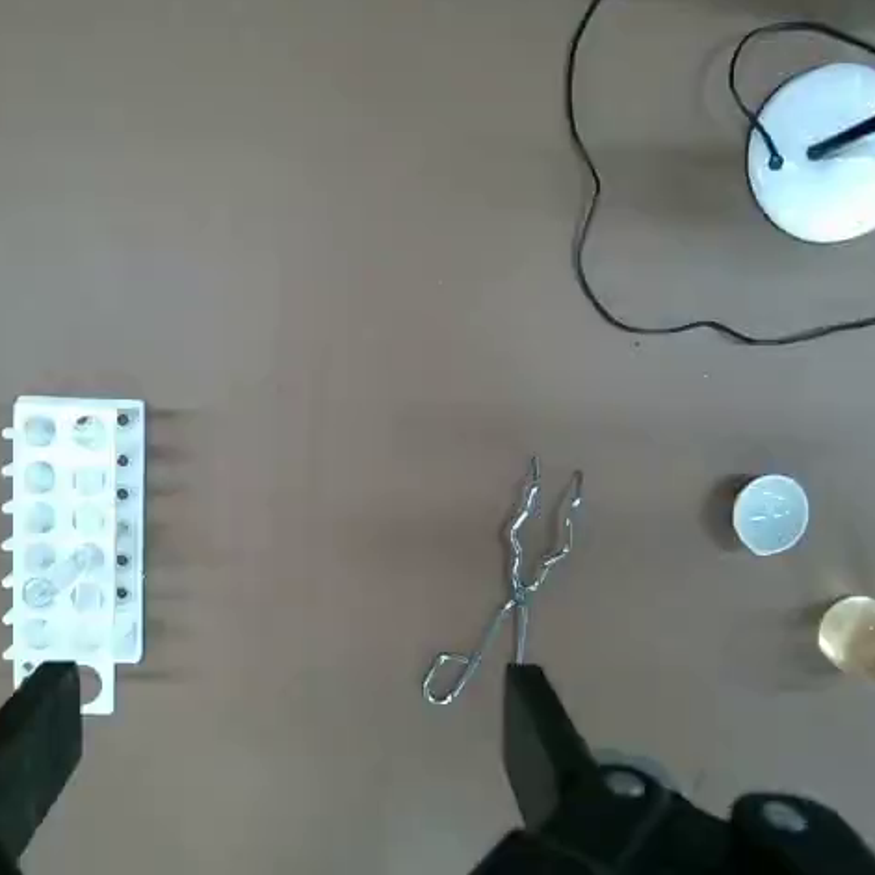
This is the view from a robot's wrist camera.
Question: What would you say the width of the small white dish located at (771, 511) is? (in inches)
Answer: I'd put it at 2.6 inches.

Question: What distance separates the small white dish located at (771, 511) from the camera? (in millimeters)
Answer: 600 millimeters or so.

